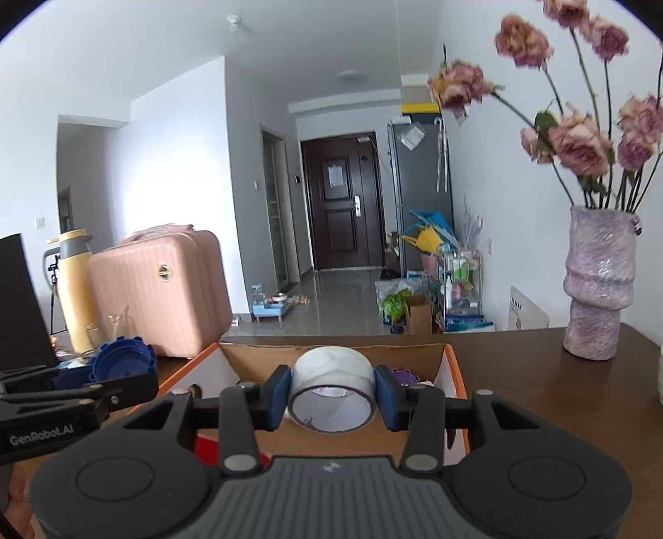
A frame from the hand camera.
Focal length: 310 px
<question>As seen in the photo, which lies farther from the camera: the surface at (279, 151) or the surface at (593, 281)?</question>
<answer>The surface at (279, 151)</answer>
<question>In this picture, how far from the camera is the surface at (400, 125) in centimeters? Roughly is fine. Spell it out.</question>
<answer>Two hundred fifty-seven centimetres</answer>
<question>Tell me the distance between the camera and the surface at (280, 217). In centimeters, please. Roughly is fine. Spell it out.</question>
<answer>Four hundred two centimetres</answer>
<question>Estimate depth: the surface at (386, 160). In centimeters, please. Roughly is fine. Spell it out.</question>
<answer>Four hundred twenty-five centimetres</answer>
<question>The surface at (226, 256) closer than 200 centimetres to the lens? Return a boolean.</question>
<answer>False</answer>
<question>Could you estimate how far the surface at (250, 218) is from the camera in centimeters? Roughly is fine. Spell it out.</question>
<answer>Three hundred centimetres</answer>
